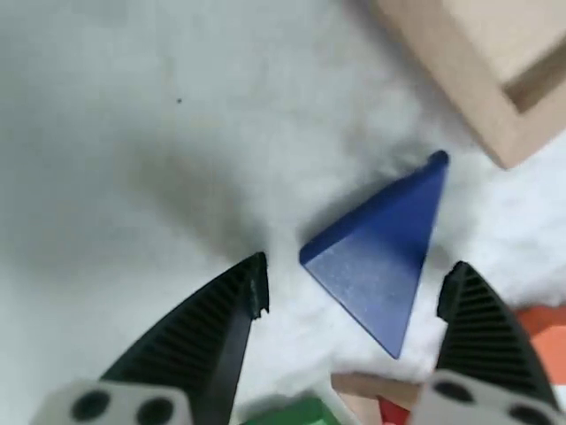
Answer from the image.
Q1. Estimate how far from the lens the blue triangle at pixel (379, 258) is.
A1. 0.13 m

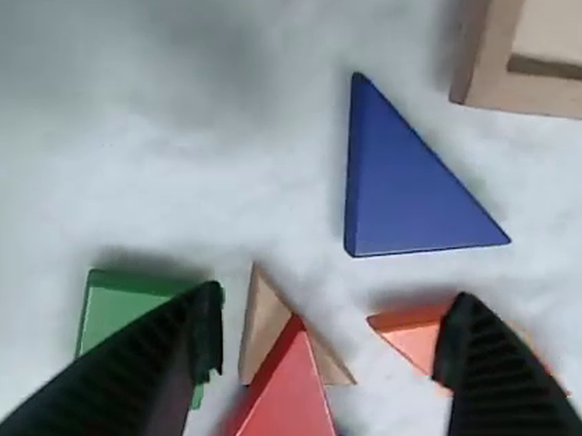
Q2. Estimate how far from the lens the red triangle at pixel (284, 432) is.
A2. 0.20 m

